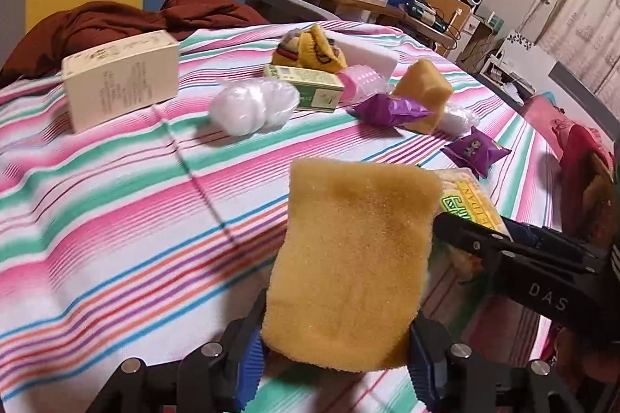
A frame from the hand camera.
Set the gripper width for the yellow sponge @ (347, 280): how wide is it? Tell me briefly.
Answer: The breadth of the yellow sponge @ (347, 280) is about 0.05 m.
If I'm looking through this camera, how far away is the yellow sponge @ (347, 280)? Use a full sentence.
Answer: From the look of it, the yellow sponge @ (347, 280) is 0.09 m from the camera.
